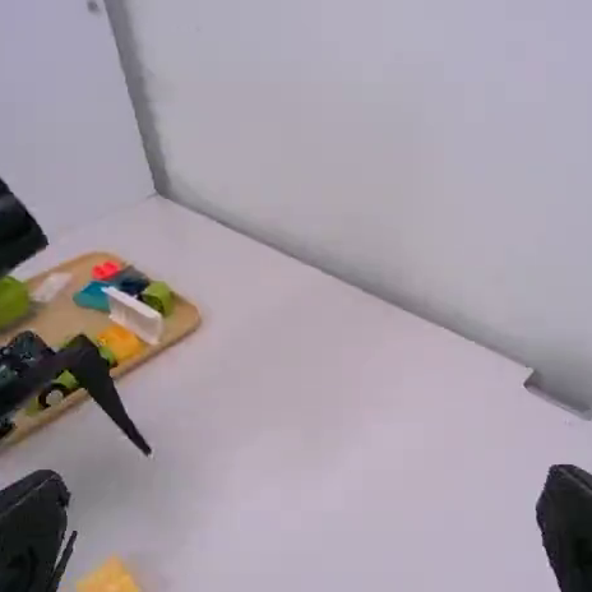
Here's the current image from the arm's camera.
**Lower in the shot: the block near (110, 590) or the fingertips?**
The block near (110, 590) is lower in the shot.

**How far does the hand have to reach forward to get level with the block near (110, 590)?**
The approach depth from the fingertips to the block near (110, 590) is about 15.2 cm.

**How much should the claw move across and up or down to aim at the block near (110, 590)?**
For the TCP to aim directly at the block near (110, 590), the required in-plane correction is 13.3 cm to the left and 24.7 cm down.

